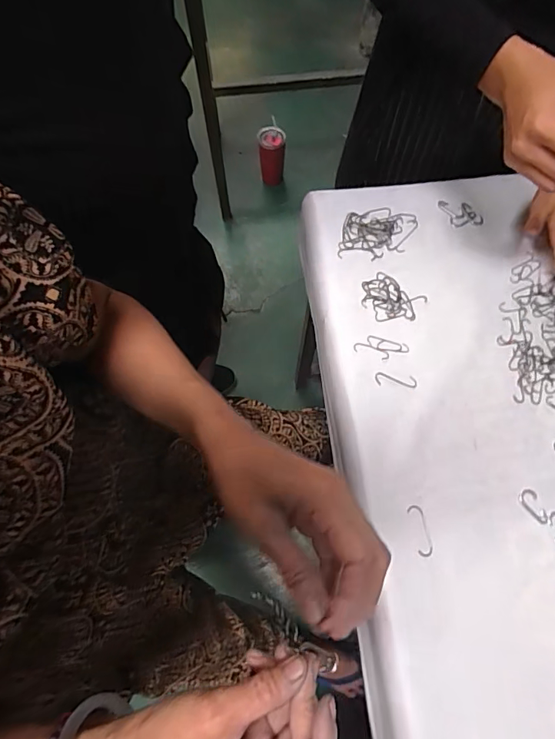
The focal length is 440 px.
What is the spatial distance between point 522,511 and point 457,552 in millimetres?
82

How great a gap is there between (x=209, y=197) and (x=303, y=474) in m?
1.260

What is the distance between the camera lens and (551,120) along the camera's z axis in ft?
1.181

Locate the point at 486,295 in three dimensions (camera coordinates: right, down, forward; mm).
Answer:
(254, -90, 538)

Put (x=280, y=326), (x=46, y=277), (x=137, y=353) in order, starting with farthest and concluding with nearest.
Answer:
(x=280, y=326)
(x=137, y=353)
(x=46, y=277)

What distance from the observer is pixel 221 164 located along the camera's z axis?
1282mm

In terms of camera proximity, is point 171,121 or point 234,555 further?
point 234,555

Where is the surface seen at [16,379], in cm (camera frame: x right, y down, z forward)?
(-14.4, 0.5, 24.6)

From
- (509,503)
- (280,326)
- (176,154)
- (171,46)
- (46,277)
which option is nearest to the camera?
(46,277)

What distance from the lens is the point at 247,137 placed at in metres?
1.490

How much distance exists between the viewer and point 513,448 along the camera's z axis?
479mm

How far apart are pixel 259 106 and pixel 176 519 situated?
130.2 cm

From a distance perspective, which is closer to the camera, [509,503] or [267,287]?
[509,503]

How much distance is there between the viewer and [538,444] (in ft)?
1.574

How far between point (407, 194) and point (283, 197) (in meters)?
1.022

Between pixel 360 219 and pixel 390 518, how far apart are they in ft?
1.190

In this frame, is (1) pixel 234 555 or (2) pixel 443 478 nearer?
(2) pixel 443 478

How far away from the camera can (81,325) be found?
12.82 inches

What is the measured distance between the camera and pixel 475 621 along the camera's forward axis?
420mm

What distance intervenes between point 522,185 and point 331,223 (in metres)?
0.275

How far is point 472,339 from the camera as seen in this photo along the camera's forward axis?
0.522 metres

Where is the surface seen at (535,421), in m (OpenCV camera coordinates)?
(0.284, 0.057, 0.489)

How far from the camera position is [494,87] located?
417 mm
